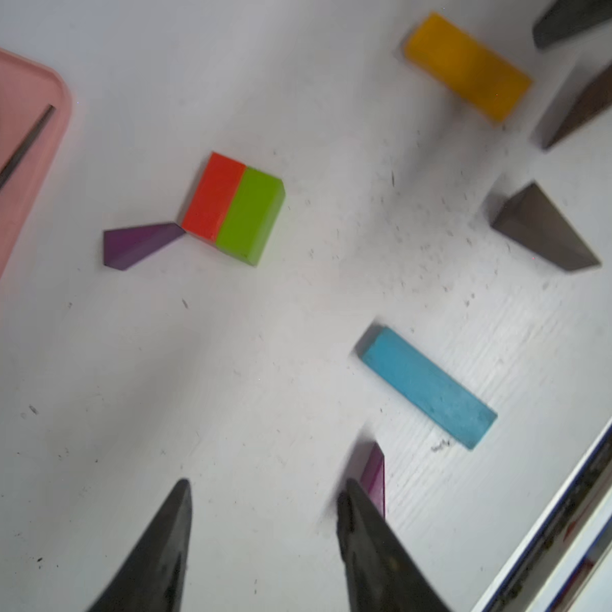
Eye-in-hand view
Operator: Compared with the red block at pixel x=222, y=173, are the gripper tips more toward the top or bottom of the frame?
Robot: Bottom
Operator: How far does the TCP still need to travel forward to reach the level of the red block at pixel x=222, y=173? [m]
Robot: About 0.207 metres
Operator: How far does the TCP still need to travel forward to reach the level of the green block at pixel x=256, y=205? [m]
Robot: About 0.191 metres
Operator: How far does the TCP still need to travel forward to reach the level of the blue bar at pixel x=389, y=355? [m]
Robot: About 0.136 metres
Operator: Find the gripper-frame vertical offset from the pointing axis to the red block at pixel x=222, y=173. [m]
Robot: Up 0.050 metres
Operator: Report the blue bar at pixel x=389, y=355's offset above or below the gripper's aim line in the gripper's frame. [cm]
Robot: Down 5.4 centimetres
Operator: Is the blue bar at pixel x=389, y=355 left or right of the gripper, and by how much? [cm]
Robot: Right 8.9 centimetres
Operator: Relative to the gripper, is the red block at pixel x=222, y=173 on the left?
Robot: Yes
